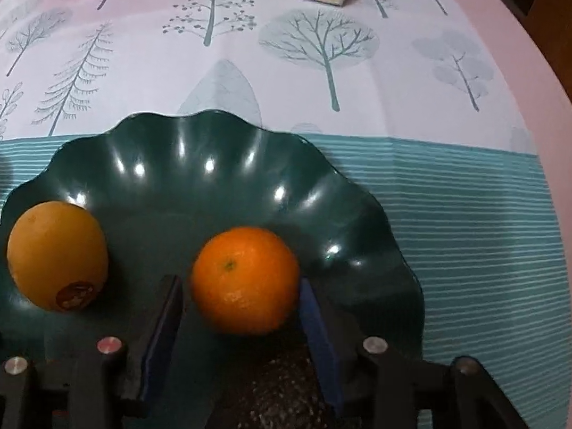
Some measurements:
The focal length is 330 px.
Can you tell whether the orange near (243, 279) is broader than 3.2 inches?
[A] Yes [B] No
B
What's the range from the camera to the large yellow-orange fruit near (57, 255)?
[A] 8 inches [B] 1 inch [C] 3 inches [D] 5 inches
D
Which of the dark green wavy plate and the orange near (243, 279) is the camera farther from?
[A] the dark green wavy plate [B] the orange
A
